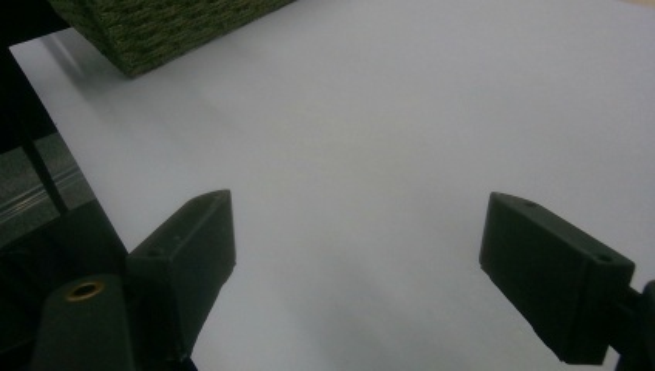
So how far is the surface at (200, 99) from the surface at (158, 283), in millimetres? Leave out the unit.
270
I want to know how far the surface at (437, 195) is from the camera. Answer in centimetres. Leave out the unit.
21.2
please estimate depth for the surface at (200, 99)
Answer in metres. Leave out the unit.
0.302
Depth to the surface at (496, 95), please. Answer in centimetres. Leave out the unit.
26.9
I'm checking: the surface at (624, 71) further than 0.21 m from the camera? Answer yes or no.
Yes
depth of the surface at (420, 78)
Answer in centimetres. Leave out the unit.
29.3
